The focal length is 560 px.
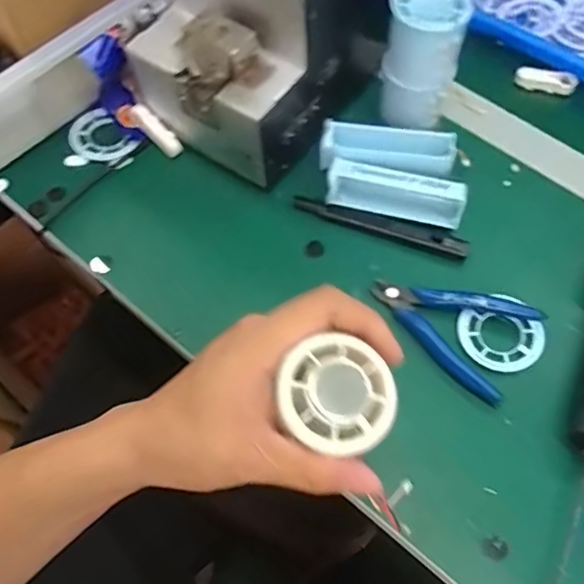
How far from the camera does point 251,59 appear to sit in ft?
1.32

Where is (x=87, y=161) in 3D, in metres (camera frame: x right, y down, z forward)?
(-0.168, -0.107, 0.479)

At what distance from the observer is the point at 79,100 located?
1.558 feet

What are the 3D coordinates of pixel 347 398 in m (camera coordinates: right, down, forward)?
(0.026, 0.050, 0.263)

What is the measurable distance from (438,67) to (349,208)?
0.402ft

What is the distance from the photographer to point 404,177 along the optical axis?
1.409 ft

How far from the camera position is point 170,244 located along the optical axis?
1.633ft

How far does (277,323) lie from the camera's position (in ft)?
0.91

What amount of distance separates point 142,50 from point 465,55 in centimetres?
29.8

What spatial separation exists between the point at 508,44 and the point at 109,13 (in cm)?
34.7

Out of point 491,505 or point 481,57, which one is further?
point 481,57

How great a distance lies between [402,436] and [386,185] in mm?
188

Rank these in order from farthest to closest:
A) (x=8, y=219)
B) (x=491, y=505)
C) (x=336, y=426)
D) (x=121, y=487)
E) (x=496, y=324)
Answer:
(x=8, y=219) → (x=496, y=324) → (x=491, y=505) → (x=121, y=487) → (x=336, y=426)

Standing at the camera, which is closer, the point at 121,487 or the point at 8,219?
the point at 121,487

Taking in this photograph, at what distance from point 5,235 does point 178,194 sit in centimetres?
69.1

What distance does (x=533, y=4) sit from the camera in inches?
21.54

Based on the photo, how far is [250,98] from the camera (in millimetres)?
398

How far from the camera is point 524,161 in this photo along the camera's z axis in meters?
0.46

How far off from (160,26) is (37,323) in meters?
0.85

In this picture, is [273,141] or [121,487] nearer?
[121,487]

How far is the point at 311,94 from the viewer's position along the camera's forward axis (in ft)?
1.40

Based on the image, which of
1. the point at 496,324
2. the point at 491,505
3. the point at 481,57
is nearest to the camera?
the point at 491,505

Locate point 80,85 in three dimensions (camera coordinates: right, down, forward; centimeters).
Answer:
(-16.5, -16.1, 45.7)
